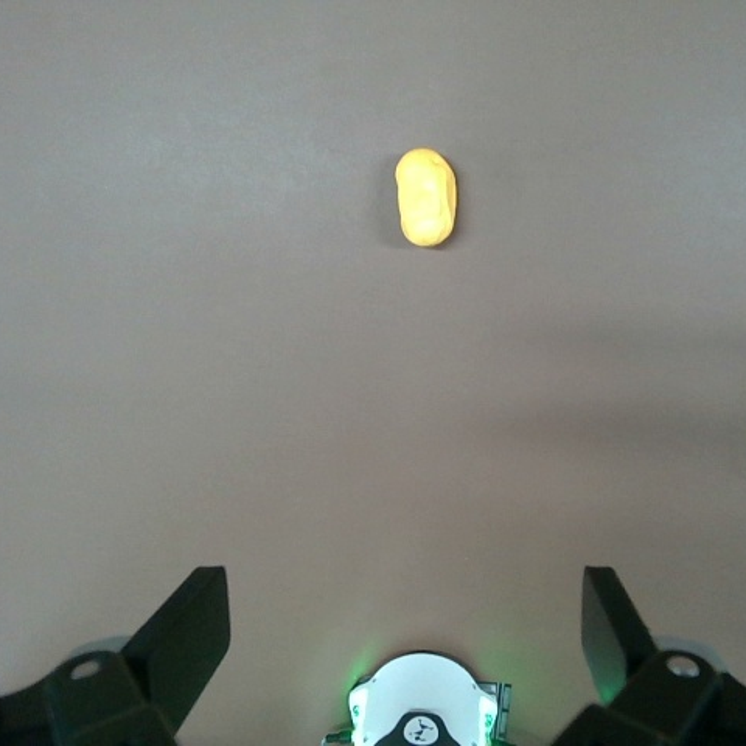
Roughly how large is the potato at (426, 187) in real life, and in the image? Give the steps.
Real size ≈ 9.3 cm
Edge pixels: (426, 148), (426, 247)
Size in pixels = 247 - 148 = 99 px
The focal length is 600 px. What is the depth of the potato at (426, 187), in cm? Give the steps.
Distance from the camera = focal length * real size / size in pixels = 600 * 9.3 / 99 = 56.4 cm
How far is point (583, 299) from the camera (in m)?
0.64
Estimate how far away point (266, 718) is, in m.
0.78
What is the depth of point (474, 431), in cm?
67.8
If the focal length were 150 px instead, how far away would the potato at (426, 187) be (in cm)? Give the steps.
Distance from the camera = focal length * real size / size in pixels = 150 * 9.3 / 99 = 14.1 cm
